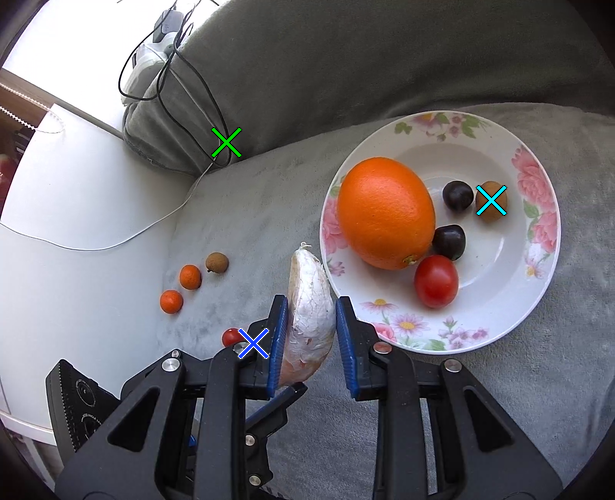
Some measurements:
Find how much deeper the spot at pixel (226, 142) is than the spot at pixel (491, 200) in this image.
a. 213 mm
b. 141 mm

a.

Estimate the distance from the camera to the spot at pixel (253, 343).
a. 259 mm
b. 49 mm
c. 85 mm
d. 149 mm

c.

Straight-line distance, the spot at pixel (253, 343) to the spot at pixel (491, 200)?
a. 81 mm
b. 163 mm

b.

